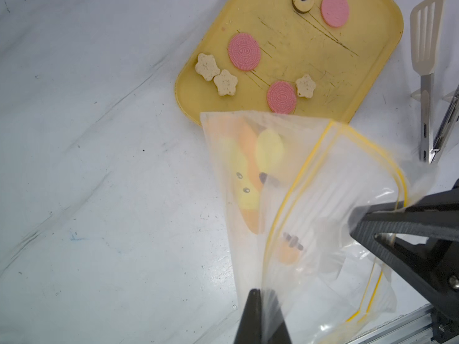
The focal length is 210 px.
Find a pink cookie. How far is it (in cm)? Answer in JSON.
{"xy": [243, 47], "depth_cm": 27.0}
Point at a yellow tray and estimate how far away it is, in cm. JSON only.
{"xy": [342, 55], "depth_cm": 30.6}
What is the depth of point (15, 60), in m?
0.220
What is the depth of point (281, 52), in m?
0.285
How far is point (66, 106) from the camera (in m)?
0.235
